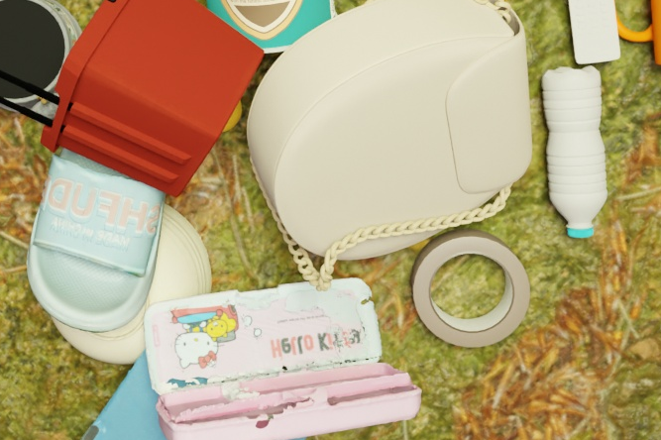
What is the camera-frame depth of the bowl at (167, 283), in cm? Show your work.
Edge pixels: (196, 230), (79, 352)
Physical size parallel to the image plane ≈ 14.4 cm
Size in pixels = sqrt((196 - 79)^2 + (352 - 230)^2) = 169 px
Focal length ≈ 910 px
Depth = focal length * physical size / size in pixels = 910 * 14.4 / 169 = 77.5 cm
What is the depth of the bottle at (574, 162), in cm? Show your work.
Edge pixels: (569, 67), (580, 237)
Physical size parallel to the image plane ≈ 13.7 cm
Size in pixels = sqrt((580 - 569)^2 + (237 - 67)^2) = 170 px
Depth = focal length * physical size / size in pixels = 910 * 13.7 / 170 = 73.3 cm
